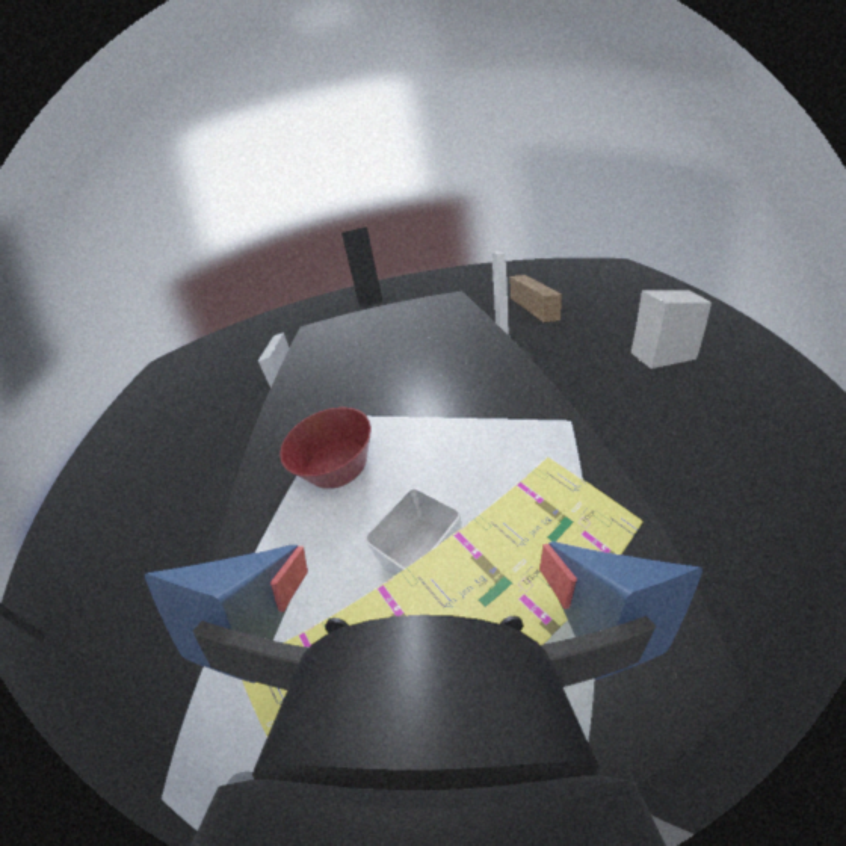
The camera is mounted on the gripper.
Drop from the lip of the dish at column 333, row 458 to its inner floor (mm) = 48
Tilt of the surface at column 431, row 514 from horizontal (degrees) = 89
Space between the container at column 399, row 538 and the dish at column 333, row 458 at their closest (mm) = 93
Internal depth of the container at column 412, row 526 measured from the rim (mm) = 61
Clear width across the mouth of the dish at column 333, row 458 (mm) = 128
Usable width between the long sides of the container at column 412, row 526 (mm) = 58
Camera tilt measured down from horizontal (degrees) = 40
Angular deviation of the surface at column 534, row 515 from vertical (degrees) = 90
